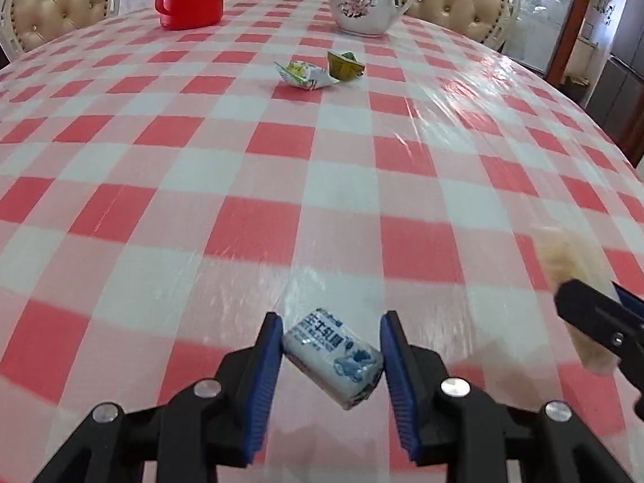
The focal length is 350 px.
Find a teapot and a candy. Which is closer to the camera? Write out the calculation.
Teapot: at (368, 0), depth ≈ 53.9 cm
Candy: at (333, 361), depth ≈ 10.6 cm
Compare the depths: 10.6 < 53.9
Closer: candy
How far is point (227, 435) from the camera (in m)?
0.066
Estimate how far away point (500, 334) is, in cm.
18.9
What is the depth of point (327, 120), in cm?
33.8
